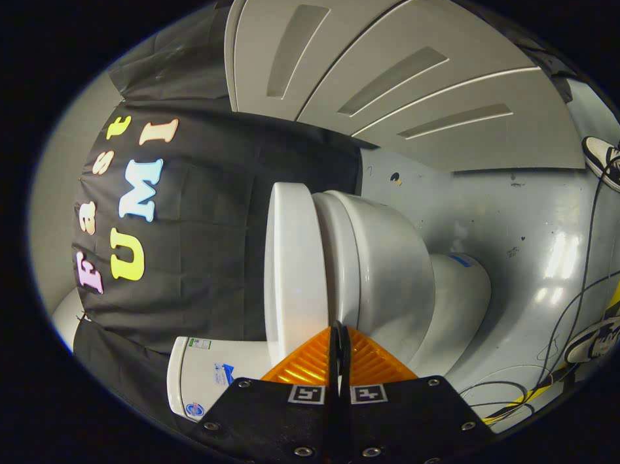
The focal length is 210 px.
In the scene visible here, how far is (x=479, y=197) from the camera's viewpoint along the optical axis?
34.5cm

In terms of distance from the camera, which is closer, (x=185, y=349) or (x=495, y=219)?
(x=495, y=219)

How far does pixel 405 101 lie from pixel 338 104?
0.089 m

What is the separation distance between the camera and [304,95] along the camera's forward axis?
0.221 metres

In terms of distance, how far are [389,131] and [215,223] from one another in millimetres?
881

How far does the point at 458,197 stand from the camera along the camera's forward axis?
40.1 cm

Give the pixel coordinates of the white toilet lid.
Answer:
(290, 270)

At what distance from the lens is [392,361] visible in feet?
0.282

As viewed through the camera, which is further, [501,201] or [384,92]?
[501,201]

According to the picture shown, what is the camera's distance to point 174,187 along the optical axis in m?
0.883

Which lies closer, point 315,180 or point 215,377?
point 215,377

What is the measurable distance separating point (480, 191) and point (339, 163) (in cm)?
77.8

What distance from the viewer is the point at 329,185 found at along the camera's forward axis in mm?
1037

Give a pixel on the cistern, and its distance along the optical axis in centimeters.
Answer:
[207, 378], 30.2 centimeters

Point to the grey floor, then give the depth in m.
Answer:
(508, 231), 0.277 m

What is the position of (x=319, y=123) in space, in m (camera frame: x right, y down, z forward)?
(0.009, -0.201, 0.305)

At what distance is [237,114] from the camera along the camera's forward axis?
0.857 metres

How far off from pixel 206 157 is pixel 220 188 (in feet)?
0.659

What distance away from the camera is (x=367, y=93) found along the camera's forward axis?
0.187m

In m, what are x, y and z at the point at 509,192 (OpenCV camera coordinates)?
(0.378, -0.096, 0.273)

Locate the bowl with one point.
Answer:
(391,270)
